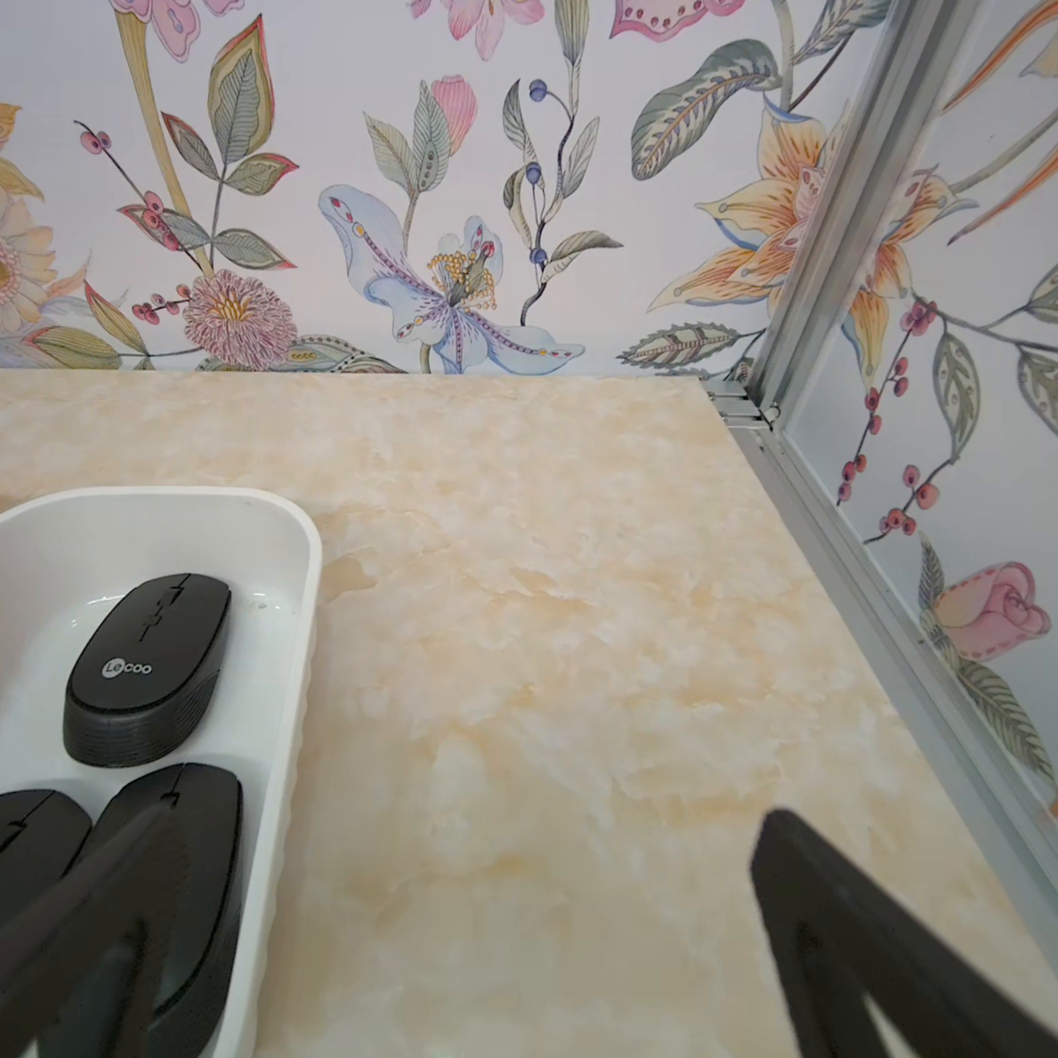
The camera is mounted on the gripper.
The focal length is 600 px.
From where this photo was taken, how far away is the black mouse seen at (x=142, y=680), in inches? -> about 10.3 in
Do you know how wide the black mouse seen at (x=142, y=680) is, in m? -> about 0.060 m
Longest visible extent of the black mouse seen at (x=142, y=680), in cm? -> about 9.2 cm
